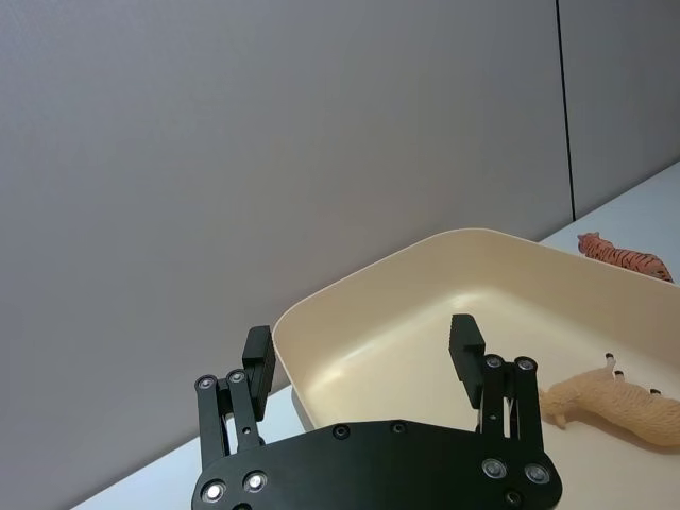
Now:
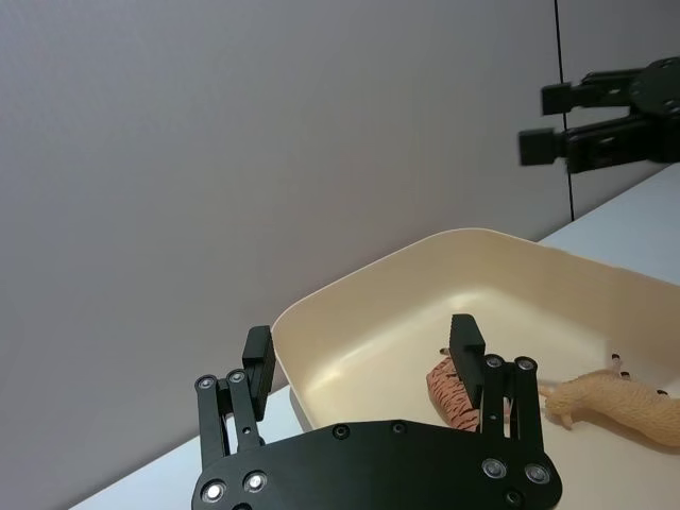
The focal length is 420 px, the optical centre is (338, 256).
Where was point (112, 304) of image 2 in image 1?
[113, 304]
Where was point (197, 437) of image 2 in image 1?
[197, 437]
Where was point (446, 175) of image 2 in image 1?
[448, 175]
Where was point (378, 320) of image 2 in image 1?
[380, 320]
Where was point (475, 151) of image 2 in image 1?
[477, 151]
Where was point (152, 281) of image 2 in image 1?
[153, 280]
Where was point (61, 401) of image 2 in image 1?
[62, 400]
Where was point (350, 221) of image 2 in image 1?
[351, 221]
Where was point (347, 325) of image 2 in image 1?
[349, 325]
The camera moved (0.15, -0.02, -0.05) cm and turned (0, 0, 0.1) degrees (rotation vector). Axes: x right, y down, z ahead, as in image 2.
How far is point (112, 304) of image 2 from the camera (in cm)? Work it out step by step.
In image 1: (113, 304)
Lens distortion: small
Without the rotation = (113, 304) rotated by (0, 0, -0.1) degrees = (113, 304)
Shift in x = 113 - 112 = 1 px, too small to triangulate
Depth ~ 31.7 cm
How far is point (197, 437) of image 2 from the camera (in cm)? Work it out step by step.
In image 1: (197, 437)
Lens distortion: small
Without the rotation = (197, 437) rotated by (0, 0, -0.1) degrees = (197, 437)
Shift in x = 197 - 197 = 0 px, too small to triangulate
Depth ~ 37.1 cm
